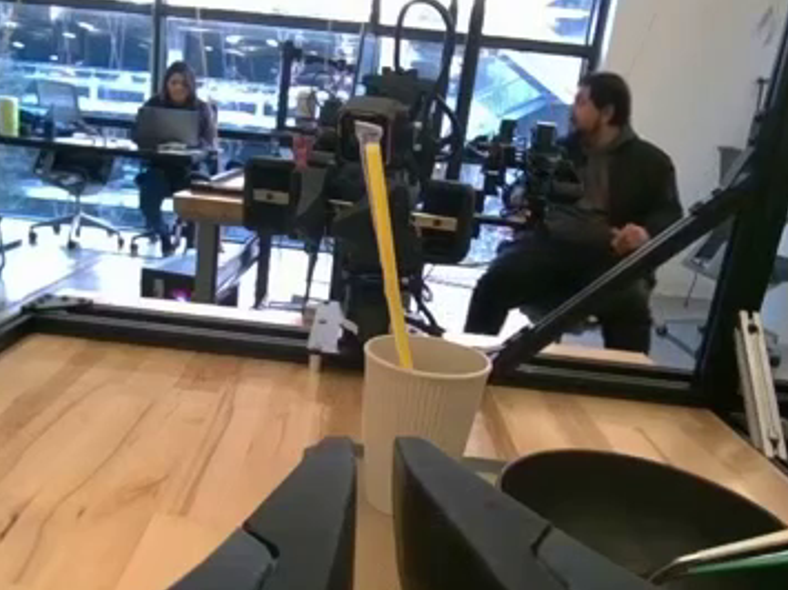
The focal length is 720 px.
Q: gap between jaw tips and the bowl at (633, 506) (inches)? A rough figure will do. Use a full sentence.
A: The gap between the jaw tips and the bowl at (633, 506) is about 14 in.
Q: Can you see if the white cup at (422, 400) is left of the fingertips?
A: no
Q: Distance from the jaw tips to the white cup at (422, 400) along the approach axis (inches)? A rough figure will do. Use a full sentence.
A: The along-axis distance from the fingertips to the white cup at (422, 400) works out to 12 in.
